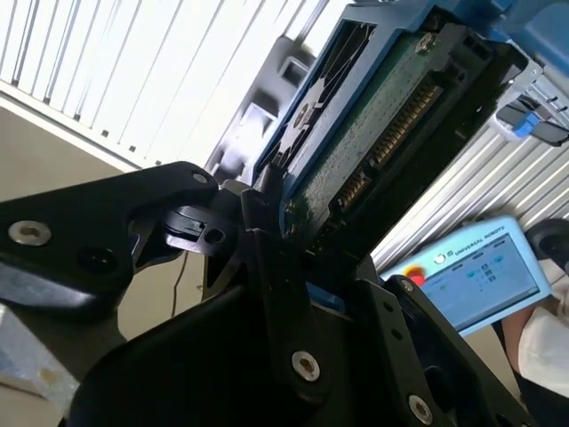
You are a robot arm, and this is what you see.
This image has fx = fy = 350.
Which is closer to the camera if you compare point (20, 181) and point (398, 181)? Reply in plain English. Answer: Between point (20, 181) and point (398, 181), the lens is nearest to point (398, 181).
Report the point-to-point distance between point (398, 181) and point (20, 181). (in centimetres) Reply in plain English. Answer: The distance separating point (398, 181) and point (20, 181) is roughly 177.7 cm.
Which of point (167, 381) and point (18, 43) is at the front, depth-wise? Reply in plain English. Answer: Depth-wise, of point (167, 381) and point (18, 43), the nearer is point (167, 381).
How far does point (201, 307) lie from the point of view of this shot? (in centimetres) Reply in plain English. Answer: Looking through the camera, point (201, 307) is about 7.9 cm away.
